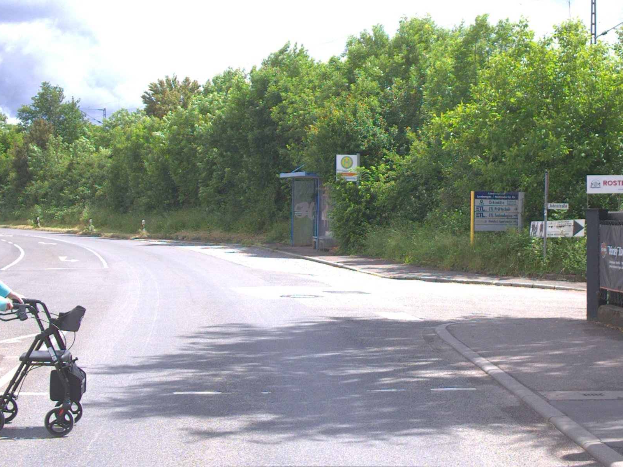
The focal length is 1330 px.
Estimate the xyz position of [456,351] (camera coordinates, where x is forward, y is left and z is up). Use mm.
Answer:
(14037, -1530, -1232)

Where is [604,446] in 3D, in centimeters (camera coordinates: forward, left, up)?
(827, -182, -131)

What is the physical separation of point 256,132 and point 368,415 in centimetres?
5344

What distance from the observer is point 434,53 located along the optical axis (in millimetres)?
48490

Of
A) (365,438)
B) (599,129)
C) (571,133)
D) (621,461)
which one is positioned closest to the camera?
(621,461)

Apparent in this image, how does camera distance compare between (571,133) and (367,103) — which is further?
(367,103)

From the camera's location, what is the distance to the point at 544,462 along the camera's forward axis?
8.00 m

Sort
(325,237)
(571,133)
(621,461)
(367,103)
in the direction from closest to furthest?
(621,461) → (571,133) → (367,103) → (325,237)

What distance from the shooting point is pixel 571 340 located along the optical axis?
1468 centimetres

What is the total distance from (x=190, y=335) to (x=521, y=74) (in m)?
22.8

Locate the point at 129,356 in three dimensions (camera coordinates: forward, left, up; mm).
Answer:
(13786, 1882, -1262)

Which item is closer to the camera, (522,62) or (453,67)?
(522,62)

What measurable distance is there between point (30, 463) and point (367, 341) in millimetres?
7627

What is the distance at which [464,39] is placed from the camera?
48326 millimetres

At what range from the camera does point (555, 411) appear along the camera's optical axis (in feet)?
31.8

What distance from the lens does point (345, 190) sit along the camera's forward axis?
45.5 metres

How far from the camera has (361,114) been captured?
46.1 meters

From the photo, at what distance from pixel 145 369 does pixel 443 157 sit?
30.1m

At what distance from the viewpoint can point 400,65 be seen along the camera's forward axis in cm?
4901

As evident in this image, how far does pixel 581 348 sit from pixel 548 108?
871 inches

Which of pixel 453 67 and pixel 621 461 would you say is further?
pixel 453 67

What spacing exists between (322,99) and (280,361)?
138 feet

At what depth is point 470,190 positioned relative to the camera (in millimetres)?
41408
